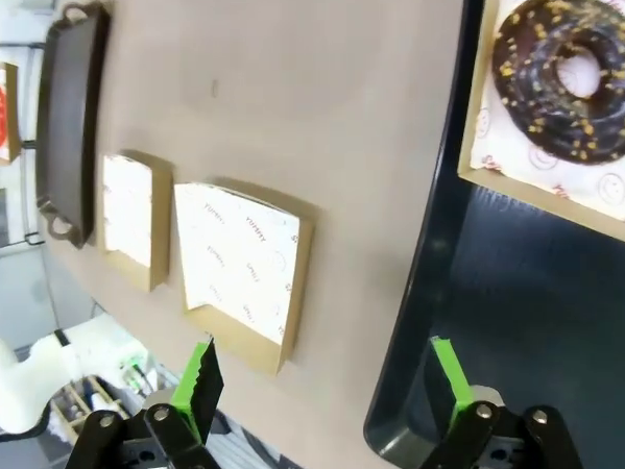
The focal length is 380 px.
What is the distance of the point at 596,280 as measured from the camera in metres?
0.177

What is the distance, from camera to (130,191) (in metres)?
0.409

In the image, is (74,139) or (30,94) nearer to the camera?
(74,139)

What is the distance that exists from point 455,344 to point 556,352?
7.0 centimetres

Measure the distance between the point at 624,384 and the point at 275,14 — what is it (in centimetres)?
37.8

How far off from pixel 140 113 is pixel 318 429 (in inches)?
15.79

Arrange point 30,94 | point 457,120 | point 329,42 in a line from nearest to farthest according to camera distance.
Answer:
point 457,120 → point 329,42 → point 30,94

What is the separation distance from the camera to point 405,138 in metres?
0.239

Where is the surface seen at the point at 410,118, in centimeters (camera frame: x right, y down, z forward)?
(6.4, -7.6, 23.4)

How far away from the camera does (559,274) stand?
7.51 inches

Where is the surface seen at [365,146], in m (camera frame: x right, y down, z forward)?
(0.037, -0.061, 0.256)

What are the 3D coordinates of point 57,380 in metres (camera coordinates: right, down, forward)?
(-0.524, 0.296, 0.610)

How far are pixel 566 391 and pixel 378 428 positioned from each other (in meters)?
0.143

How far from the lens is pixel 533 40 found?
149 millimetres

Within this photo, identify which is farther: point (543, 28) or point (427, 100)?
point (427, 100)

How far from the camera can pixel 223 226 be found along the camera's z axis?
33.8 centimetres

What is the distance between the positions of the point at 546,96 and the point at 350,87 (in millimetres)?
139

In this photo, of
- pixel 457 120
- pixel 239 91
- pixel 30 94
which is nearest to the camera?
pixel 457 120

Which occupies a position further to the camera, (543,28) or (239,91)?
(239,91)

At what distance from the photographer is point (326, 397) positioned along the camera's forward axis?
0.315 metres

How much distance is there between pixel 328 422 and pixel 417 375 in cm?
11.5

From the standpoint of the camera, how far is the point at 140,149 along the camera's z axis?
0.413 m

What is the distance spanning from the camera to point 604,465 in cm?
17.6
